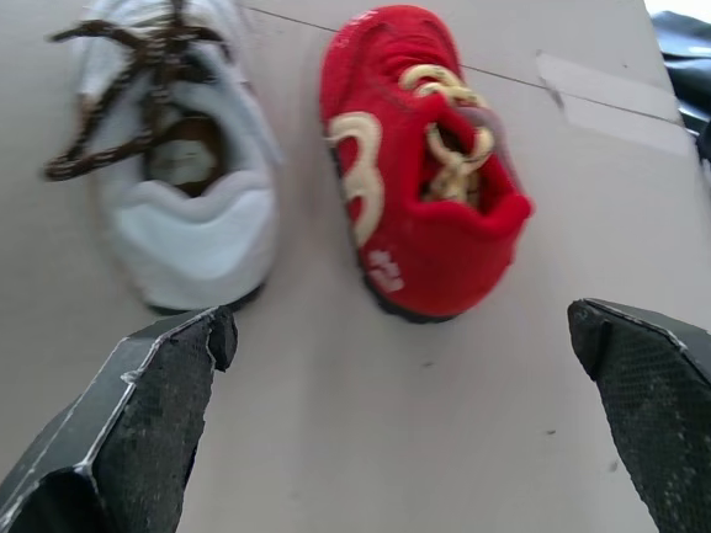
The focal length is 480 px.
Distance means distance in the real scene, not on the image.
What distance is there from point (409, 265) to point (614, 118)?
19.0 centimetres

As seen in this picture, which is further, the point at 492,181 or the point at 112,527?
the point at 492,181

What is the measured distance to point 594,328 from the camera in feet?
0.302

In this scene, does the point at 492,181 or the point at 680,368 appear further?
the point at 492,181

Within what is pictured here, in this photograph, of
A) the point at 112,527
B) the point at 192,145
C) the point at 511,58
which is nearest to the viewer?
the point at 112,527

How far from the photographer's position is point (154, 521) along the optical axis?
2.65 inches

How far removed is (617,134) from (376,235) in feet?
0.605

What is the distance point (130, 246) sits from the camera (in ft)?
0.563

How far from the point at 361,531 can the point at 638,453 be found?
10.9 cm

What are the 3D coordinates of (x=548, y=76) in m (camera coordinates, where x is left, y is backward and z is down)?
(-0.117, -0.290, -0.115)

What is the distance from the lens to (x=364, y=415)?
6.99 inches

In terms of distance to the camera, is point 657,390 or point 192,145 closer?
point 657,390

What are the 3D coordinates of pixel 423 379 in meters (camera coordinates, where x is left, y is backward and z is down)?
(-0.026, -0.187, 0.044)

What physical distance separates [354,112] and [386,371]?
0.109 metres

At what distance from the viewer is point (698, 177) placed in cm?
28.5

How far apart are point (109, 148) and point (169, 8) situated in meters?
0.062

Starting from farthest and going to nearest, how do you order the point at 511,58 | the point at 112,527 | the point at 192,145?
the point at 511,58, the point at 192,145, the point at 112,527

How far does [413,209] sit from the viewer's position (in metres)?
0.176

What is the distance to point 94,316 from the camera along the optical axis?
170 millimetres

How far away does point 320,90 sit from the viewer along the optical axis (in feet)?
0.775

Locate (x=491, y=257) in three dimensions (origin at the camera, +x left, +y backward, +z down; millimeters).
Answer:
(-52, -183, -3)

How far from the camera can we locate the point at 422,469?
0.566 feet

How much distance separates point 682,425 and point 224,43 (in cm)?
18.1
